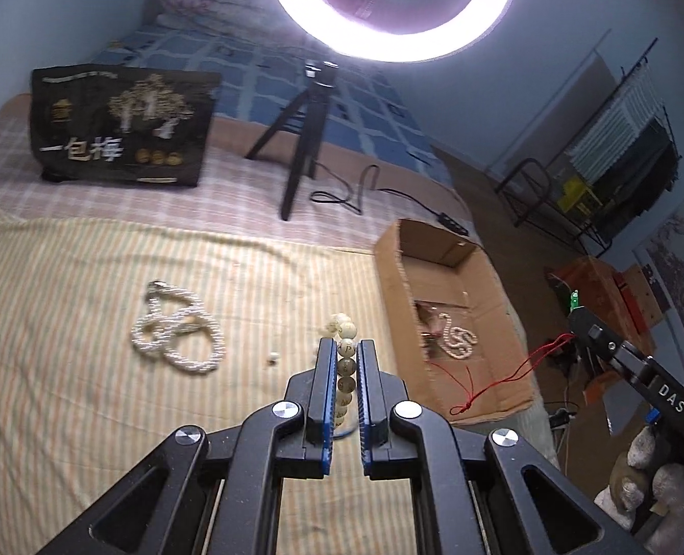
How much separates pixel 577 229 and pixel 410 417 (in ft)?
11.023

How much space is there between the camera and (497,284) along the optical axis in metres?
0.420

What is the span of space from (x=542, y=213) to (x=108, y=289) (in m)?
2.776

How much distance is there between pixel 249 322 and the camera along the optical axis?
29.3 centimetres

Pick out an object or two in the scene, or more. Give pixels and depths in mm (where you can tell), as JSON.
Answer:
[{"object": "striped bedspread", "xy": [63, 279]}, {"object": "bead bracelet", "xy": [344, 355]}, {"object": "cardboard box", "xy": [397, 273], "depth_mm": 343}]

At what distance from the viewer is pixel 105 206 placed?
27.7cm

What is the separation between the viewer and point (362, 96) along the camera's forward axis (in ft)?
2.902

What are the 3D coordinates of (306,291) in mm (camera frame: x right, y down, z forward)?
(-39, 15, 344)

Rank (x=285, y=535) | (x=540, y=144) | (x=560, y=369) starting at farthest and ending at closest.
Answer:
(x=540, y=144) > (x=560, y=369) > (x=285, y=535)

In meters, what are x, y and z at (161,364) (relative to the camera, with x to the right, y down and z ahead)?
(-0.154, 0.076, 0.231)

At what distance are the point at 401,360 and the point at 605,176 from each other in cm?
246.9

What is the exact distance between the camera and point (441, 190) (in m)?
0.672

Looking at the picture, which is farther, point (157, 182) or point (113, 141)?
point (157, 182)

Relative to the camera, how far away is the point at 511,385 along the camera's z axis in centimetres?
35.8

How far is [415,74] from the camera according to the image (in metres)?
1.436

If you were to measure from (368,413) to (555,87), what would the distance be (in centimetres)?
234.3

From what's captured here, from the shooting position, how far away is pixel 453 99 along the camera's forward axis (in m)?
1.581

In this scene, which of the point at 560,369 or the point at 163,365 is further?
the point at 560,369
